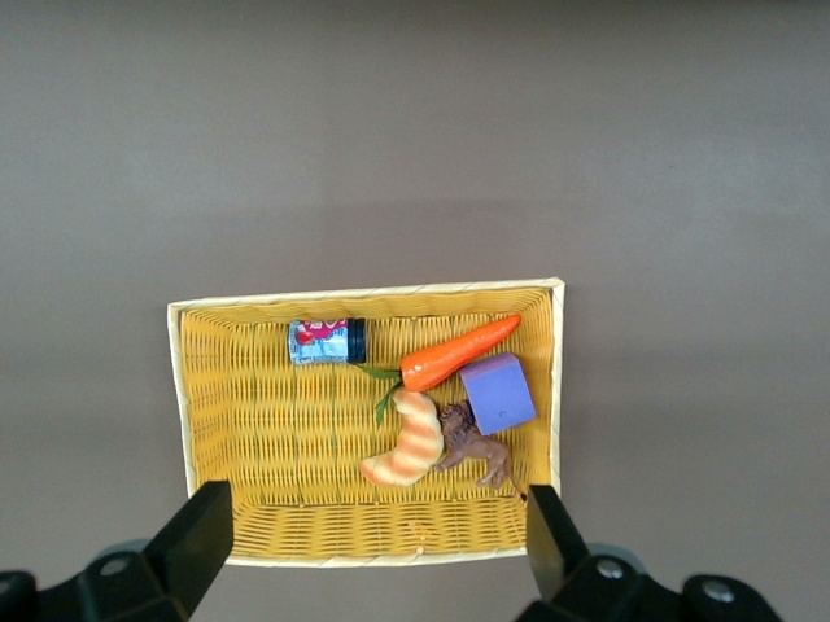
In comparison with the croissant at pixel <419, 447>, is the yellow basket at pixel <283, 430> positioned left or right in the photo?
left
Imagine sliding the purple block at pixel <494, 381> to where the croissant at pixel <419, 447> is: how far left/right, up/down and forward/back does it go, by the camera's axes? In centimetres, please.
left: 7.7, down: 7.4, forward: 2.2
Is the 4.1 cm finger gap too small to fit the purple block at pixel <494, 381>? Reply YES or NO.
YES
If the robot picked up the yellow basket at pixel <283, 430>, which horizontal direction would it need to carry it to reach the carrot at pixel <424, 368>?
right
